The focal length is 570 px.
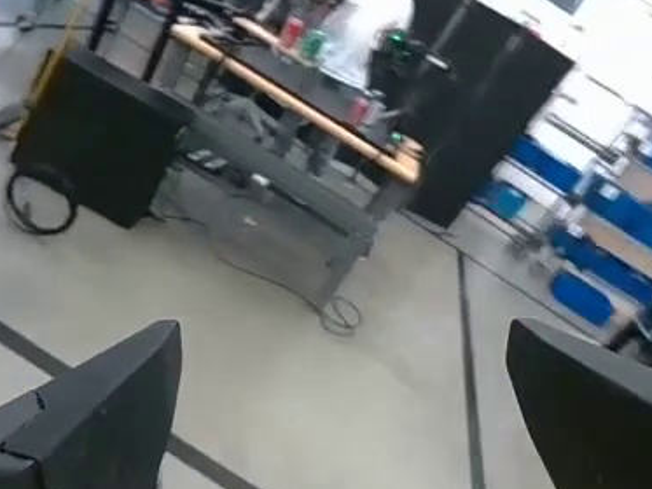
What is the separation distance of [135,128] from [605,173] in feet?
13.985

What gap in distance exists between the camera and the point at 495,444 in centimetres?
263.0

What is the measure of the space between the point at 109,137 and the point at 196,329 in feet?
2.948

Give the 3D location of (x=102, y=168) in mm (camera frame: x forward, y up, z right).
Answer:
(2394, 330, -974)

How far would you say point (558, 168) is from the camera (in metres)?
5.303

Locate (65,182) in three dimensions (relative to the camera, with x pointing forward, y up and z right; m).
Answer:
(2.189, 0.248, -1.041)

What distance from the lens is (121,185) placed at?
2.447 m

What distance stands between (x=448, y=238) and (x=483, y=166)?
0.678 meters

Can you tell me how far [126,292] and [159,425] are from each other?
2.190 metres

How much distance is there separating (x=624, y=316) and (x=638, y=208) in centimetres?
97.4

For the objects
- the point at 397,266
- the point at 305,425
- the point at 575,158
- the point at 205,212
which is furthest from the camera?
the point at 575,158

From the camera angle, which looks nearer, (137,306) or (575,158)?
(137,306)

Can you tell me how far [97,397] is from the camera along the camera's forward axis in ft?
0.233

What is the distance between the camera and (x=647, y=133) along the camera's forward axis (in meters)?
4.912

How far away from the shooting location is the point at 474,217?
579.6cm

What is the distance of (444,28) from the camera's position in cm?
423.5

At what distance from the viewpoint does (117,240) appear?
241.2 cm

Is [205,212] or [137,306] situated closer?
[137,306]

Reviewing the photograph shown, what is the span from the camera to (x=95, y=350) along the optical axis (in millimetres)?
1810

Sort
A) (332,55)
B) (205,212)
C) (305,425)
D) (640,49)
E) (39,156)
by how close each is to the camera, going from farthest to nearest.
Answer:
(640,49)
(205,212)
(332,55)
(39,156)
(305,425)

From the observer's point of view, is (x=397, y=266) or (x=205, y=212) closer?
(x=205, y=212)

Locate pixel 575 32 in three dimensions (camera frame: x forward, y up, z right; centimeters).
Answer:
(464.5, 172.4, 202.2)

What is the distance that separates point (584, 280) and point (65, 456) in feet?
18.565
